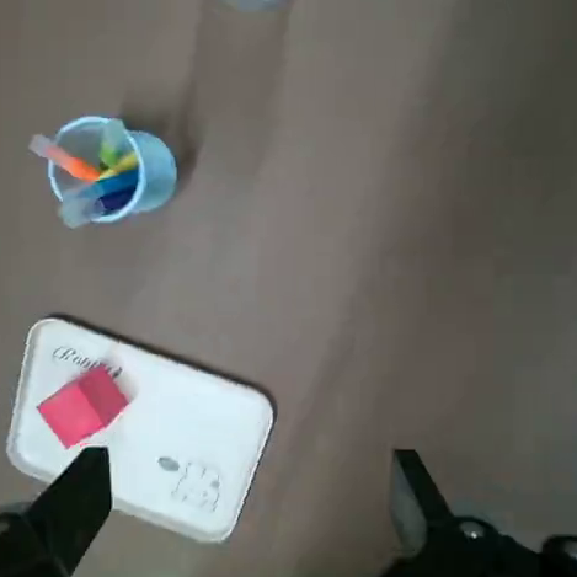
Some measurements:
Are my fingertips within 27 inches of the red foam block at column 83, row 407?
Yes.
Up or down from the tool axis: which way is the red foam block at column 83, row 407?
Down.
